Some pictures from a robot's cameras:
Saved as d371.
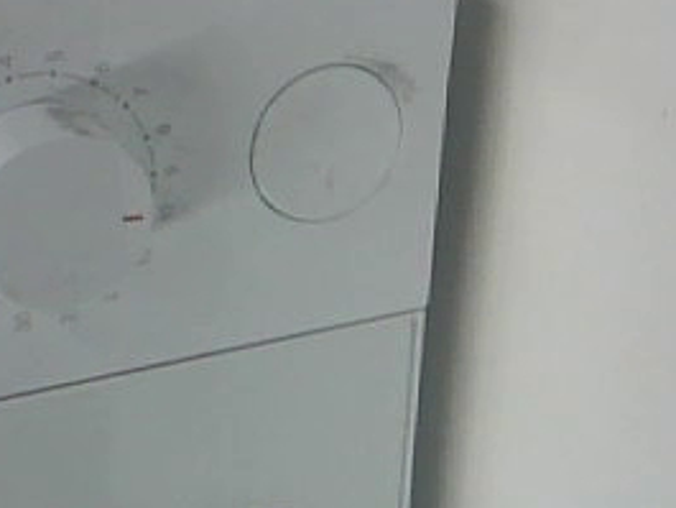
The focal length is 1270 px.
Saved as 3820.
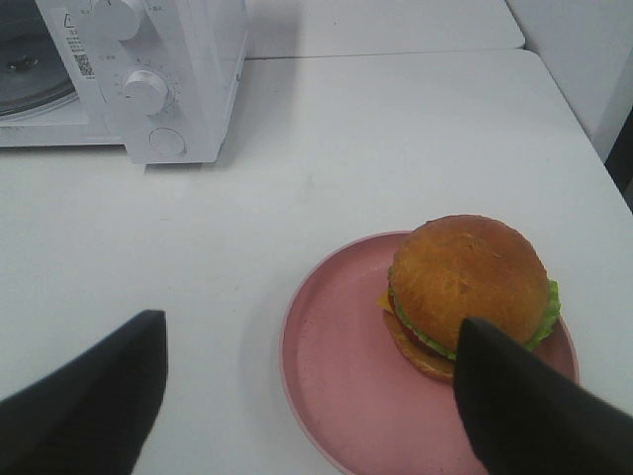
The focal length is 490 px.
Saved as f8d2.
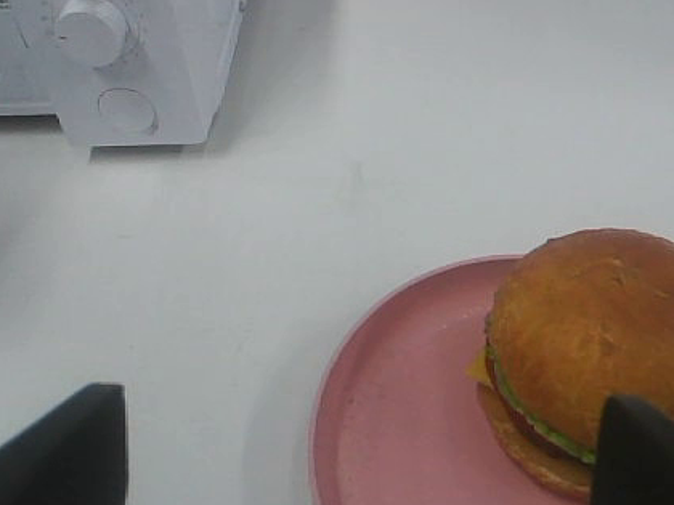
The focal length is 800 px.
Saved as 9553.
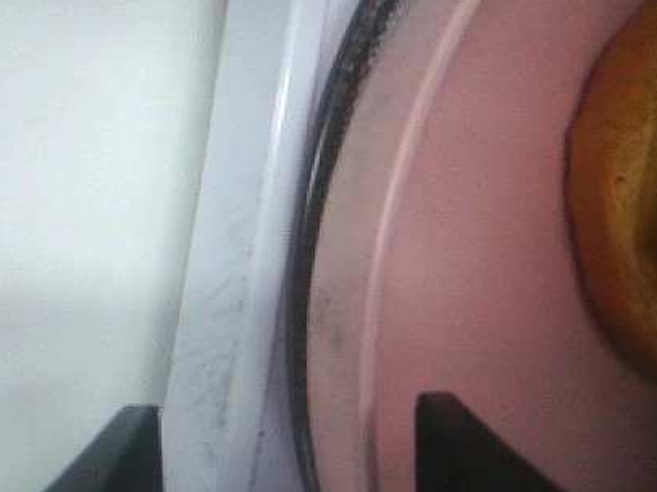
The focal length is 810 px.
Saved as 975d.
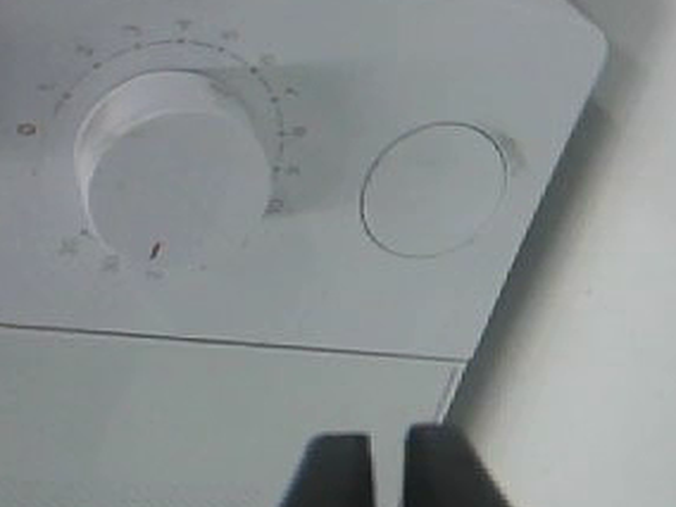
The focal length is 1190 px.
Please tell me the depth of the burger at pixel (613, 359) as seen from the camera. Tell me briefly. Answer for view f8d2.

Looks like 29.2 centimetres.

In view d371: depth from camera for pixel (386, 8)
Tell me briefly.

Depth: 26.4 centimetres.

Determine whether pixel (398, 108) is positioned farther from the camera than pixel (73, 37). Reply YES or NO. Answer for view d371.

YES

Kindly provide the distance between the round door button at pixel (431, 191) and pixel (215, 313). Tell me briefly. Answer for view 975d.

~5.6 centimetres

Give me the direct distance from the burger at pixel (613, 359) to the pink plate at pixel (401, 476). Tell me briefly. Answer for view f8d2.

Straight line: 11.7 centimetres.

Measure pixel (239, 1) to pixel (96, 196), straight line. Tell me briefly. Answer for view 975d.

Somewhere around 4.7 centimetres.

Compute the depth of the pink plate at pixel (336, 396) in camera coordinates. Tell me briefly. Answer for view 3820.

The camera is 34.6 centimetres from the pink plate at pixel (336, 396).

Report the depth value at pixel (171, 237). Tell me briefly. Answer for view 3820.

47.1 centimetres or so.

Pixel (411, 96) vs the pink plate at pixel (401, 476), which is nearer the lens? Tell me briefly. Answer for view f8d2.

I'd say the pink plate at pixel (401, 476).

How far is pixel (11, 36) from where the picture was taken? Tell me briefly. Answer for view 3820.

The camera is 64.0 centimetres from pixel (11, 36).

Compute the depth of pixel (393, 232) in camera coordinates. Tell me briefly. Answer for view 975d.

That's 27.0 centimetres.

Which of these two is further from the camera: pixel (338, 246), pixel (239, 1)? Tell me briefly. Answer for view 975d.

Pixel (338, 246) sits farther back.

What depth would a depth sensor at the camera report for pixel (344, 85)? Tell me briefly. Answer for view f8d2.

Close to 56.8 centimetres.

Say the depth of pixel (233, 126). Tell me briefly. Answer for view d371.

The depth is 25.7 centimetres.

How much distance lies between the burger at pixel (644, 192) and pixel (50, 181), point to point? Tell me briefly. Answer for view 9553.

Just about 13.4 centimetres.

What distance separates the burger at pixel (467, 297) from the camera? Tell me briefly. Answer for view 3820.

I'd say 29.5 centimetres.

